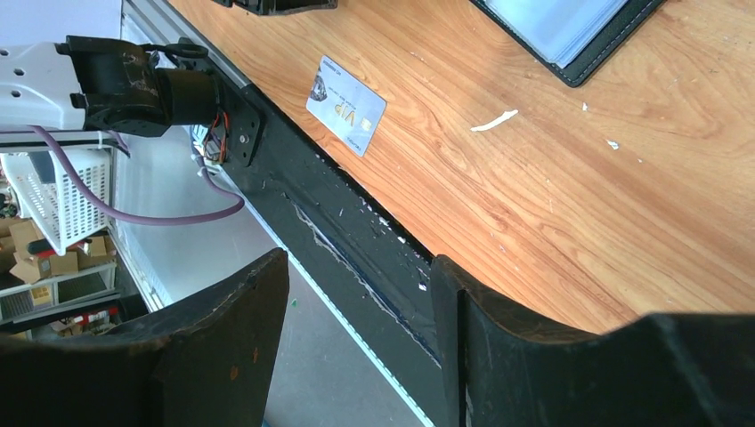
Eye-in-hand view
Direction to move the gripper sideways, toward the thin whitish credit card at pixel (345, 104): left.
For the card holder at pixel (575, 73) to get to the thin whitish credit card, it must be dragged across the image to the left.
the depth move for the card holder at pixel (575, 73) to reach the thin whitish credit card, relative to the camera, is farther
